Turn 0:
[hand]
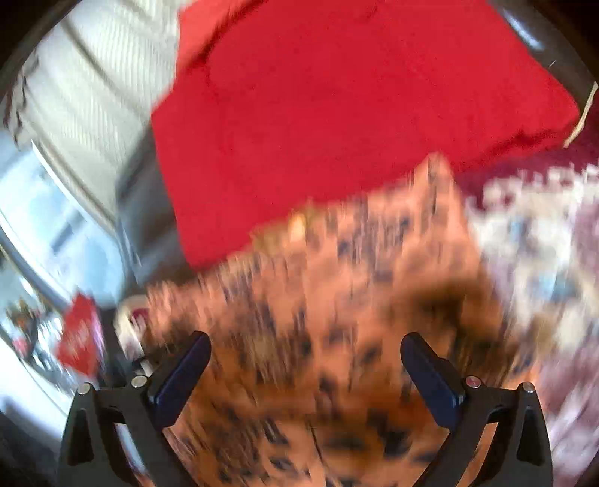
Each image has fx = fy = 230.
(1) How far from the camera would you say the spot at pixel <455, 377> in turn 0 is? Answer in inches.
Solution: Approximately 2.5 inches
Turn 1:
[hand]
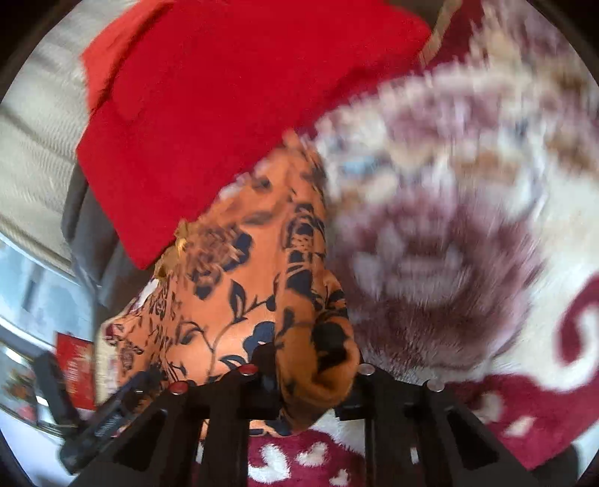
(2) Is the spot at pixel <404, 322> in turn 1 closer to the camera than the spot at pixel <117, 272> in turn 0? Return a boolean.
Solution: True
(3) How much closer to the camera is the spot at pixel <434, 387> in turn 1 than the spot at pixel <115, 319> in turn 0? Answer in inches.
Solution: 26.0 inches
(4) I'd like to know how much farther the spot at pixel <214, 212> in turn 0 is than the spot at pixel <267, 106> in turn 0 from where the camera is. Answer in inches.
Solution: Approximately 4.1 inches
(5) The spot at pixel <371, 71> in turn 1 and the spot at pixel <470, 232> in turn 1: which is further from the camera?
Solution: The spot at pixel <371, 71> in turn 1
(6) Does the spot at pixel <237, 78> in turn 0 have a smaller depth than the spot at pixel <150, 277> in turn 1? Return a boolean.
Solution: True
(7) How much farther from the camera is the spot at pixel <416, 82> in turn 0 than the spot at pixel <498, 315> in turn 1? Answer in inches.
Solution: 5.2 inches
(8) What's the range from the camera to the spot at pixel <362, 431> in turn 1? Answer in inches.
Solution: Approximately 4.5 inches
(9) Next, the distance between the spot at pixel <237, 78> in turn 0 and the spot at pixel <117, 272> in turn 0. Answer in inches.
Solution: Approximately 47.6 inches
